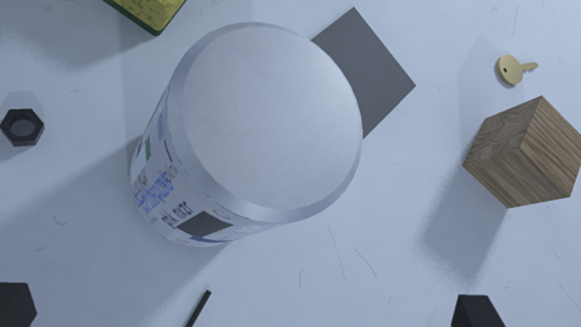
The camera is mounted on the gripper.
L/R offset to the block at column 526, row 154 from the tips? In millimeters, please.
Right by 157 mm.
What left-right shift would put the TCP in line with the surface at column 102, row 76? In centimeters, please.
Left by 9.2 cm.
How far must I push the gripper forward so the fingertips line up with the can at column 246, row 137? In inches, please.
About 2.6 in.
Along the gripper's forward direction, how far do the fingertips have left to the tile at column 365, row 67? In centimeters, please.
About 24.1 cm.
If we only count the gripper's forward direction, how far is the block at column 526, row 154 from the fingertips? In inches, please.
About 7.6 in.
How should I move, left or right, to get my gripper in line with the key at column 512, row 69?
Right.
